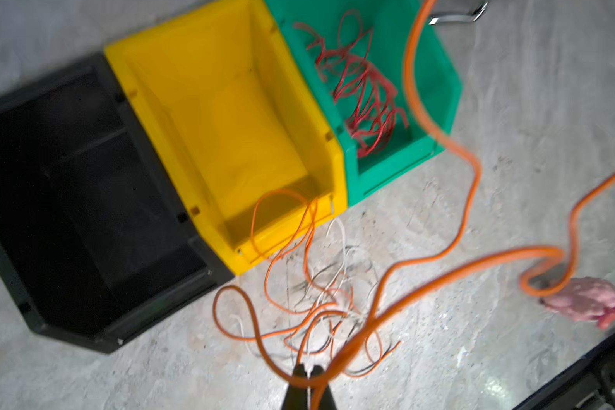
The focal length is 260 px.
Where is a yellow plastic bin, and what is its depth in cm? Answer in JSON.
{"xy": [229, 113], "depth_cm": 26.6}
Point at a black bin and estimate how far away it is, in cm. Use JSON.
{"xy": [53, 169], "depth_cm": 24.3}
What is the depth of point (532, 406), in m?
0.31
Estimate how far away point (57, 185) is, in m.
0.24
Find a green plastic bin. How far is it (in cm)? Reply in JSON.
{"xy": [316, 6], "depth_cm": 23.9}
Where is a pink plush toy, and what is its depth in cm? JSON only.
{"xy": [590, 300], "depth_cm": 26.0}
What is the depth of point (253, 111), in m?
0.27
